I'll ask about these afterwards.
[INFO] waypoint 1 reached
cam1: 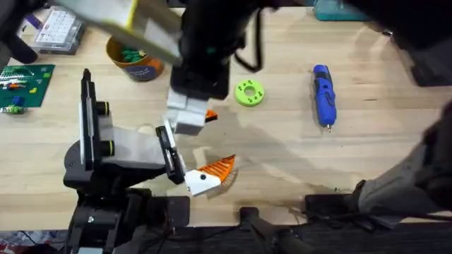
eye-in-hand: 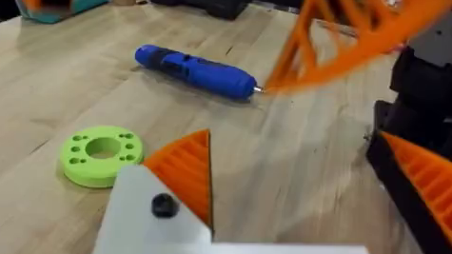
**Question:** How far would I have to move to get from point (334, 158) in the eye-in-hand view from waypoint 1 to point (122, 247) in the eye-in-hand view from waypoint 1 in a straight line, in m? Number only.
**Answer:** 0.383

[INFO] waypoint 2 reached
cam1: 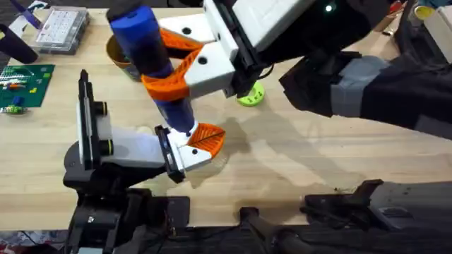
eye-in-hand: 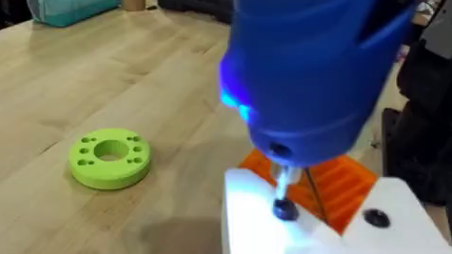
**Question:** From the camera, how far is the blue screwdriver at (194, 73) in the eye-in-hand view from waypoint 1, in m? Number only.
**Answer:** 0.535

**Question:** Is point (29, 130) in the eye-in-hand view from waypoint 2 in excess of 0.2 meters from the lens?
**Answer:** Yes.

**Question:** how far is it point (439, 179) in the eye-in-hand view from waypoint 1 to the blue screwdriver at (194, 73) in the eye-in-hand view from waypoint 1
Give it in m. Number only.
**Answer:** 0.405

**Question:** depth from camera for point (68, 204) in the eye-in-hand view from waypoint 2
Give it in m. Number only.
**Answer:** 0.340

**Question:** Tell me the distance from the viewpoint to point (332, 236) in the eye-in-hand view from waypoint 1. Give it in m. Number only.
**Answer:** 0.353

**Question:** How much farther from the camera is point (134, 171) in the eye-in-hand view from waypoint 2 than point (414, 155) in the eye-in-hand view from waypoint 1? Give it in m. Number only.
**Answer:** 0.185

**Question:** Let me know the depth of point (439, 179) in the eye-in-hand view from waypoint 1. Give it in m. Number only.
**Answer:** 0.176

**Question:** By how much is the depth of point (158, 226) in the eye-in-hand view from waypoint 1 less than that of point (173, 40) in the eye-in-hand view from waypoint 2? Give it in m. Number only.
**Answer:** 0.593

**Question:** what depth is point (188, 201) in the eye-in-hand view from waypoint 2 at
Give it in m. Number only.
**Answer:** 0.367

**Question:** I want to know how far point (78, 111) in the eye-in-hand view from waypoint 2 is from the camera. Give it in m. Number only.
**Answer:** 0.469

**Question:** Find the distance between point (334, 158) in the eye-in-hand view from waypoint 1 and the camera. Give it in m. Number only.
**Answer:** 0.457

